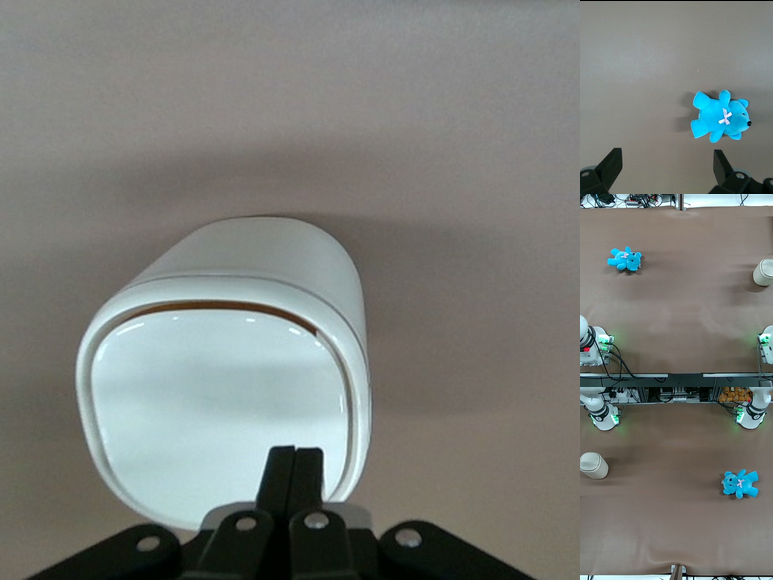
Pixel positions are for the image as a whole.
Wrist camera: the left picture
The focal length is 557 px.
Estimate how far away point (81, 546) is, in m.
0.463
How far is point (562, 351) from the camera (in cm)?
37.6
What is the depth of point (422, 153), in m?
0.333
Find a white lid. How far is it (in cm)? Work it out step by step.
Position in the image: (216, 397)
Edges: (76, 400), (366, 345)
Apparent size = sqrt((366 - 76)**2 + (400 - 345)**2) = 295 px
Real size ~ 13.2 cm
Distance = focal length * real size / apparent size = 557 * 13.2 / 295 = 24.9 cm
